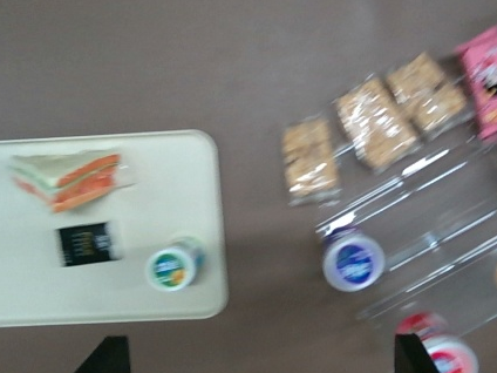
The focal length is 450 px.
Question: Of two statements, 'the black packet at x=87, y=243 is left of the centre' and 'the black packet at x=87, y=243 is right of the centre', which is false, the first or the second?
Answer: the second

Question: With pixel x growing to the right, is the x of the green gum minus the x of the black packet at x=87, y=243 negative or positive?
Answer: positive

